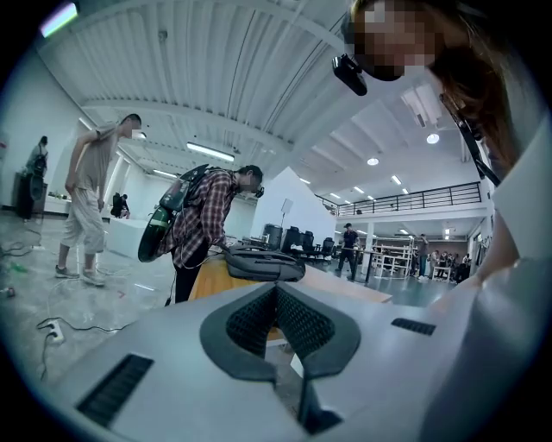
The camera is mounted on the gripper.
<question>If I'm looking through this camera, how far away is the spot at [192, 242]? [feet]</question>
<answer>2.3 feet.</answer>
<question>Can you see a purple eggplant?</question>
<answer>No.</answer>
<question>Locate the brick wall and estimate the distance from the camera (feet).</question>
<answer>Brick wall not visible.</answer>
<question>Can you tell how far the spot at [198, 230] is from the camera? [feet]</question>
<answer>2.4 feet.</answer>
